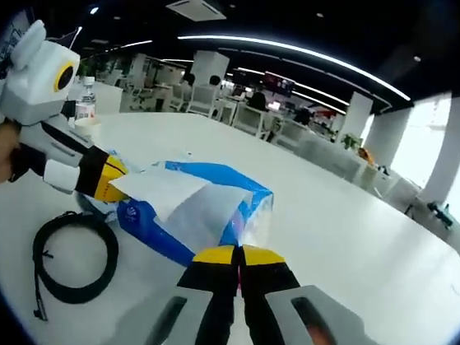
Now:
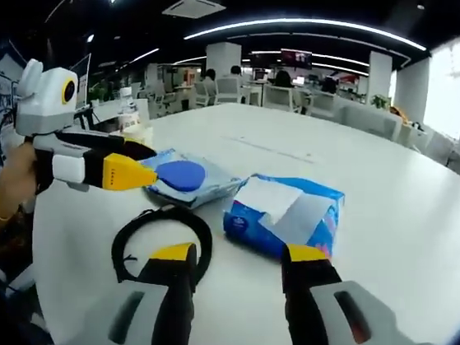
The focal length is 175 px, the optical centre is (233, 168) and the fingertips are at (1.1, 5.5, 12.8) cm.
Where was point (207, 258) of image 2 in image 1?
[112, 270]
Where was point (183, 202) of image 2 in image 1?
[100, 213]
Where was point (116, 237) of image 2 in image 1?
[39, 232]
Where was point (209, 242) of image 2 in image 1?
[114, 257]
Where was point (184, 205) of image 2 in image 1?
[101, 216]
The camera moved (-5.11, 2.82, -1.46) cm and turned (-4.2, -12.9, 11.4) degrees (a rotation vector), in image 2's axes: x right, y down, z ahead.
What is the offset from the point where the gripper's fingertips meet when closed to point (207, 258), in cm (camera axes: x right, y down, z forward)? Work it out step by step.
Same point in image 1: (112, 270)
Lens distortion: too large to triangulate
Depth ≈ 17.3 cm
Right of the camera ≈ -2.8 cm
Down from the camera ≈ 10.0 cm
Offset = (right, down, depth) - fingertips = (-2.8, 10.0, 17.3) - (1.1, 5.5, 12.8) = (-3.9, 4.5, 4.5) cm
Would the fingertips close on that exact spot? no
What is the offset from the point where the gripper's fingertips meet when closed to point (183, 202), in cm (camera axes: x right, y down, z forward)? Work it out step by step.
Same point in image 1: (100, 213)
Lens distortion: too large to triangulate
Depth ≈ 24.4 cm
Right of the camera ≈ -7.3 cm
Down from the camera ≈ 5.1 cm
Offset = (right, down, depth) - fingertips = (-7.3, 5.1, 24.4) - (1.1, 5.5, 12.8) = (-8.4, -0.4, 11.6) cm
Would the fingertips close on that exact spot? no
